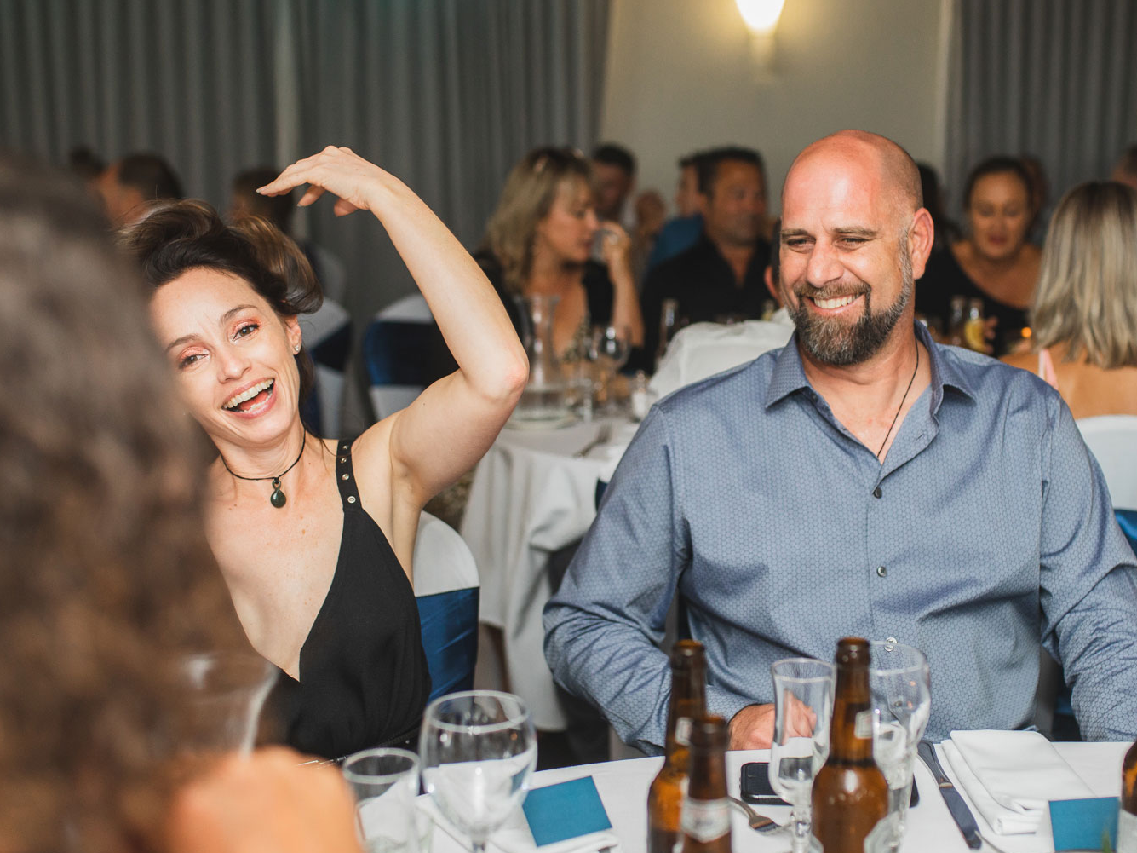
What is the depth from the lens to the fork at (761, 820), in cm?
131.8
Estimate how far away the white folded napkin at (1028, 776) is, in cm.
137.7
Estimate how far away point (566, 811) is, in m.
1.29
